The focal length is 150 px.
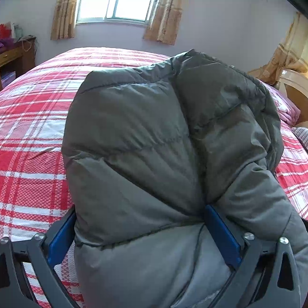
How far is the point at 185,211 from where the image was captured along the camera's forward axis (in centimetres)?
9.9

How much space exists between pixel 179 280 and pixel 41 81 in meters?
0.453

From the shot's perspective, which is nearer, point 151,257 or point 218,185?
point 151,257

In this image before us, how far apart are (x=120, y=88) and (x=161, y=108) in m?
0.032

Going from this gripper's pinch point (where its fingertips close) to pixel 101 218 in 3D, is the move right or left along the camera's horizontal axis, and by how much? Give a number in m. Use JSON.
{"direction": "left", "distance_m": 0.022}

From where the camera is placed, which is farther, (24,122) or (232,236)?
(24,122)

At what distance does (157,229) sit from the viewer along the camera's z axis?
3.41 inches

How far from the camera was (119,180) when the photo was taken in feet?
0.278

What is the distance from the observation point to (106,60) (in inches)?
19.26

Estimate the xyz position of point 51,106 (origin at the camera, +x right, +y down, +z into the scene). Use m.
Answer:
(-0.173, -0.085, 0.197)

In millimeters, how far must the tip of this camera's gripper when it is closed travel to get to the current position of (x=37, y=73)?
519

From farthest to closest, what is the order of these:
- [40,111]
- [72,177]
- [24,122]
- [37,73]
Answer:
[37,73] → [40,111] → [24,122] → [72,177]

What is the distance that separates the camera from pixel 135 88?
97mm

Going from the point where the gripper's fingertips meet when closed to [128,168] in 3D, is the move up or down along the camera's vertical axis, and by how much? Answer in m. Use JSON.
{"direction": "up", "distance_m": 0.034}

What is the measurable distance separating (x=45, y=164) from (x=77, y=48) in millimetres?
1162

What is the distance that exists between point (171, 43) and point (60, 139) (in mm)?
1946

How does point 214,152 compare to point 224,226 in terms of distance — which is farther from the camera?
point 214,152

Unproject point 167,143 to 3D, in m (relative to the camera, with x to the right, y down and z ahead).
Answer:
(0.009, -0.007, 0.101)

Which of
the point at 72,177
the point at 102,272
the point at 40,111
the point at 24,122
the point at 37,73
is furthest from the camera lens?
the point at 37,73

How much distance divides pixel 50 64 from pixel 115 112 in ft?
1.981

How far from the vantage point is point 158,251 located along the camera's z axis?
0.246ft

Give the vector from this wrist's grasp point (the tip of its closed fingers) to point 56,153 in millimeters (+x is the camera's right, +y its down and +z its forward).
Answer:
(-103, -46, 16)

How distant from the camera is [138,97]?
3.75 inches

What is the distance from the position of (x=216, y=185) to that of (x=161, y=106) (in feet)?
0.231

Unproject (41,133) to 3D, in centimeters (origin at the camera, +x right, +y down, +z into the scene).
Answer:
(-15.3, -3.2, 15.5)

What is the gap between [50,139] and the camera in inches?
6.08

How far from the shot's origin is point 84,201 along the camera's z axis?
0.079m
